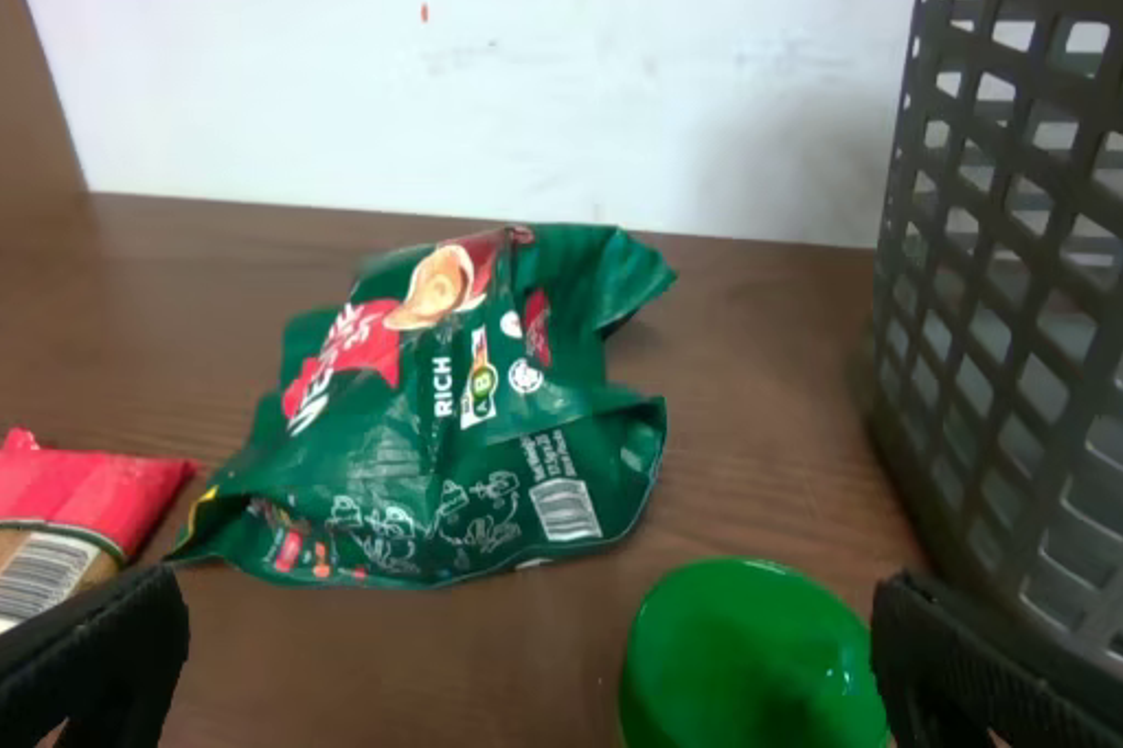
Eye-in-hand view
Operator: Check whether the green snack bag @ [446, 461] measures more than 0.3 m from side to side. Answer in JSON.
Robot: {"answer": false}
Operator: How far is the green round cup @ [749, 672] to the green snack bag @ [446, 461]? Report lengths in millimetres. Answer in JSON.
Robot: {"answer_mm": 133}
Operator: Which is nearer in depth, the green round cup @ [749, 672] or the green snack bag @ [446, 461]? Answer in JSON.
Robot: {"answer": "green round cup"}
